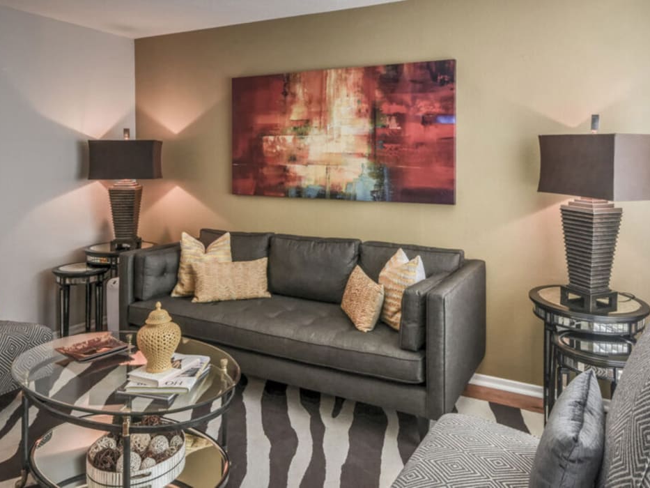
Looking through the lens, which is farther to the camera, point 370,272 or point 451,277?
point 370,272

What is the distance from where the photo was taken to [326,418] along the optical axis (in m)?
2.96

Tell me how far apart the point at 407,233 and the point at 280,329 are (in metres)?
1.14

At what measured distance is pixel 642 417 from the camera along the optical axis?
106cm

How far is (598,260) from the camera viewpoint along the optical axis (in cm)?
259

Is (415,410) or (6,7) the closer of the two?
(415,410)

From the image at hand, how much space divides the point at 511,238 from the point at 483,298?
0.40 metres

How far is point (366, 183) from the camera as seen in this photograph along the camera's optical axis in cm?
371

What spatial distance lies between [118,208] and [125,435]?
2.73 meters

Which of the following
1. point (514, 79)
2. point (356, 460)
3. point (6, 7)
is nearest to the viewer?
point (356, 460)

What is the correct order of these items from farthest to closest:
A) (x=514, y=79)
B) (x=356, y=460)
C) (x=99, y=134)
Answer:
1. (x=99, y=134)
2. (x=514, y=79)
3. (x=356, y=460)

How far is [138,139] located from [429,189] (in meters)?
2.56

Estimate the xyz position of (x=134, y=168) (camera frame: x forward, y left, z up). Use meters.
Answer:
(4.14, 1.44, 0.57)

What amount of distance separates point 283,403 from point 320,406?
214 mm

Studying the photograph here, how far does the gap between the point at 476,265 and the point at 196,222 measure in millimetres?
2430

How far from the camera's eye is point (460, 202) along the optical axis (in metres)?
3.42

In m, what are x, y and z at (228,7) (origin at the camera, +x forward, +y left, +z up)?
(3.72, 0.65, 1.61)

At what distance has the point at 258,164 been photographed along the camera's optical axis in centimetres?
418

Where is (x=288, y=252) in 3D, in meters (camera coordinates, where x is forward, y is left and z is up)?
(3.72, 0.25, -0.06)

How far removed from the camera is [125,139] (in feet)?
13.9

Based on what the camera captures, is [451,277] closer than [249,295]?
Yes

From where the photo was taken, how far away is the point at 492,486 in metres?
1.54

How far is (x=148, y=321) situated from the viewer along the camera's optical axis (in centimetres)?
221
